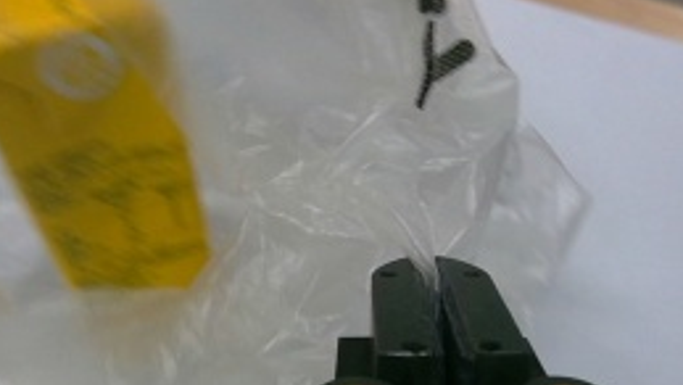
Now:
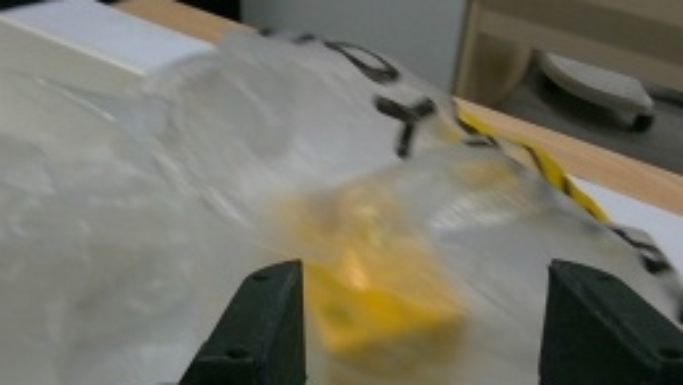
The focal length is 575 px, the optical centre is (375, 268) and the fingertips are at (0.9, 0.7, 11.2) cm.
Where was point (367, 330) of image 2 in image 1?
[5, 34]
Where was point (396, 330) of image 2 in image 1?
[51, 28]
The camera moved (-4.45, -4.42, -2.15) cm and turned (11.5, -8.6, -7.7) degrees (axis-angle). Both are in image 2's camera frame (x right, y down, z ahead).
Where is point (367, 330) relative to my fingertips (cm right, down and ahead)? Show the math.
In image 1: (5, 34)
Lens distortion: small
Corrected for the turn = (5, 34) rotated by (-11.5, 8.6, 7.7) degrees = (157, 137)
Disparity in x = 157 - 367 = -210 px
Pixels from centre = 157 - 375 = -218 px
Depth = (focal length * move right - pixels from centre * move ahead) / disparity = (575 * (-4.45) - (-218) * (-2.15)) / (-210) = (-2558.75 - 468.7) / (-210) = -3027.45 / (-210) = 14.4 cm
Right of the camera = (x - centre x) * depth / focal length = (367 - 375) * 14.4 / 575 = -0.2 cm
Down from the camera = (y - centre y) * depth / focal length = (330 - 268) * 14.4 / 575 = 1.6 cm
From the fingertips = (right, down, depth) - fingertips = (-0.2, 1.6, 14.4) - (0.9, 0.7, 11.2) = (-1.1, 0.9, 3.2) cm
Between the fingers? no
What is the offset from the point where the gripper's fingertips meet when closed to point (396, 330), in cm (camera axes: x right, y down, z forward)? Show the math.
In image 1: (51, 28)
Lens distortion: small
Corrected for the turn = (51, 28) rotated by (-11.5, 8.6, 7.7) degrees = (195, 135)
Disparity in x = 195 - 396 = -201 px
Pixels from centre = 195 - 375 = -180 px
Depth = (focal length * move right - pixels from centre * move ahead) / disparity = (575 * (-4.45) - (-180) * (-2.15)) / (-201) = (-2558.75 - 387) / (-201) = -2945.75 / (-201) = 14.7 cm
Right of the camera = (x - centre x) * depth / focal length = (396 - 375) * 14.7 / 575 = 0.5 cm
Down from the camera = (y - centre y) * depth / focal length = (330 - 268) * 14.7 / 575 = 1.6 cm
From the fingertips = (right, down, depth) - fingertips = (0.5, 1.6, 14.7) - (0.9, 0.7, 11.2) = (-0.4, 0.9, 3.5) cm
Between the fingers? no
